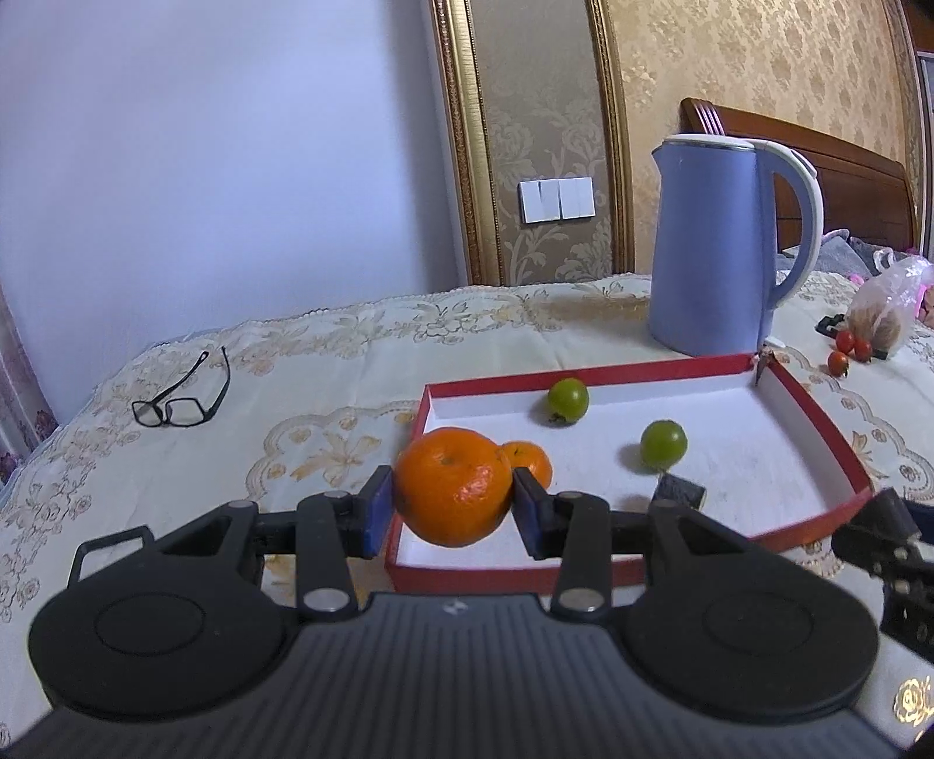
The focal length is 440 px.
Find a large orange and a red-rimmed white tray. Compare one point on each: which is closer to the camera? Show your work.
Large orange: pixel (452, 478), depth ≈ 12.5 cm
Red-rimmed white tray: pixel (783, 478), depth ≈ 24.4 cm
Depths: 12.5 < 24.4
Closer: large orange
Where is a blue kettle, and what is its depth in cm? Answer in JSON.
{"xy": [715, 291], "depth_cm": 37.7}
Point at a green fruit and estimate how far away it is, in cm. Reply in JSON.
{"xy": [663, 446], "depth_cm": 27.0}
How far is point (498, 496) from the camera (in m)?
0.125
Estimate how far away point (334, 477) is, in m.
0.323
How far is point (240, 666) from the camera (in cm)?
4.4
